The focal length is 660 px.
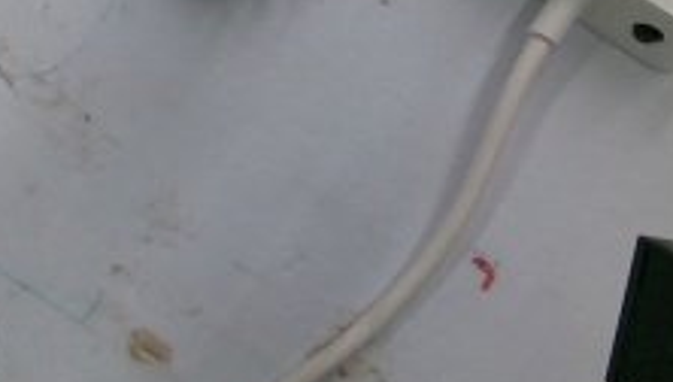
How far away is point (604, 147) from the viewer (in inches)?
8.87

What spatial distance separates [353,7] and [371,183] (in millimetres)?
58

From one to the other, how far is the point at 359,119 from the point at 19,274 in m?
0.125

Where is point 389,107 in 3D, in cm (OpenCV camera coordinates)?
(1.6, -2.7, 22.2)

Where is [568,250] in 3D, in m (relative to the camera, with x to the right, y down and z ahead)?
(0.073, 0.019, 0.222)

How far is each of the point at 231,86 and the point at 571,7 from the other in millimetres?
105

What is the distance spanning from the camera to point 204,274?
0.701 ft

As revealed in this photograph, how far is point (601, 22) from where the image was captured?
0.719 feet

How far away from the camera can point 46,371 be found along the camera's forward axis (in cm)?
20.8

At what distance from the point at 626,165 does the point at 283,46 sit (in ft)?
0.380

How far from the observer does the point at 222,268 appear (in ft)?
0.703

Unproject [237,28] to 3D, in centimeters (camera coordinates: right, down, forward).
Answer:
(-3.3, -5.3, 22.0)

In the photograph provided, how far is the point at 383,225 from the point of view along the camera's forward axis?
0.718ft

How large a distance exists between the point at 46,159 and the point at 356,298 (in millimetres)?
114

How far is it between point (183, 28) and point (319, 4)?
0.046 metres

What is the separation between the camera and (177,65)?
21.8cm

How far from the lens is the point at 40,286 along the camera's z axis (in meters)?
0.210

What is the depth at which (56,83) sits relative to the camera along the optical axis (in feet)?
0.705
